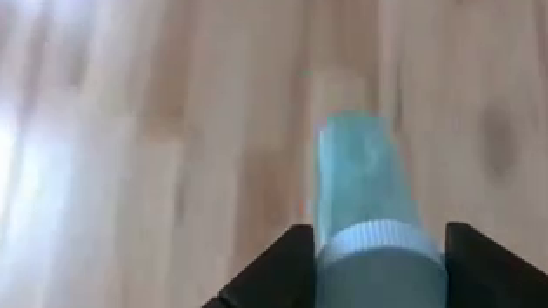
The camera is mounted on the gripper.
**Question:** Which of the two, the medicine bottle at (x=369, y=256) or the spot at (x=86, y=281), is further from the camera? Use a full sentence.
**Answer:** Between the medicine bottle at (x=369, y=256) and the spot at (x=86, y=281), the greater distance from the camera belongs to the spot at (x=86, y=281).

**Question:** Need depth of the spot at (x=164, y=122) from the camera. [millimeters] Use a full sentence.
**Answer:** The z-distance from the camera to the spot at (x=164, y=122) is 387 millimetres.

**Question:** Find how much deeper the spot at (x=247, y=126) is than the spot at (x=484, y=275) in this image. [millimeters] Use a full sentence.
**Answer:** Relative to the camera, the spot at (x=247, y=126) is deeper than the spot at (x=484, y=275) by 276 millimetres.

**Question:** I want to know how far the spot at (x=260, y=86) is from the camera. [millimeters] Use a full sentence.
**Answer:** From where the picture was taken, the spot at (x=260, y=86) is about 363 millimetres away.

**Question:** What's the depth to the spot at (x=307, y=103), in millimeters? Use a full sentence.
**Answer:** The camera sees the spot at (x=307, y=103) at a depth of 344 millimetres.

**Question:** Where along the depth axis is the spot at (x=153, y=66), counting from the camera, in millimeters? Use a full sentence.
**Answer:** The distance from the camera to the spot at (x=153, y=66) is 406 millimetres.

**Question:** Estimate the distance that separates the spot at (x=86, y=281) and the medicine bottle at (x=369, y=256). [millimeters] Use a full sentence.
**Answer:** From the spot at (x=86, y=281) to the medicine bottle at (x=369, y=256) it is 314 millimetres.

